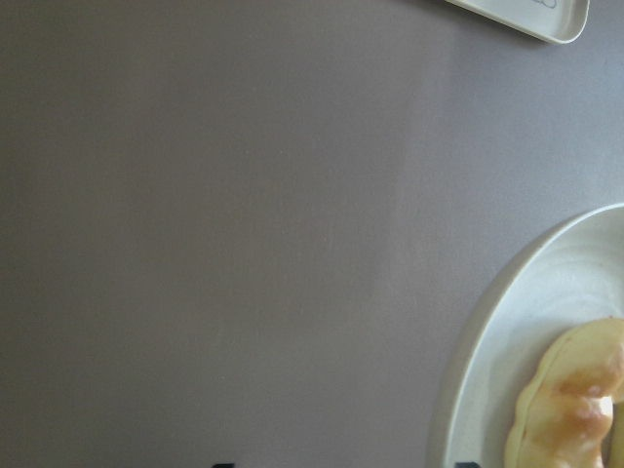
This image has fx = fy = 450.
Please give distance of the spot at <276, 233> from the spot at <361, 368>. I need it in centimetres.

About 13.6 cm

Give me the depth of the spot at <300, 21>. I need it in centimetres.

About 33.7 cm

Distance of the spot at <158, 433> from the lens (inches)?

About 12.6 in

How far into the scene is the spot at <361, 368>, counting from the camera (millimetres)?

About 378 mm

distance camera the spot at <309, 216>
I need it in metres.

About 0.351 m

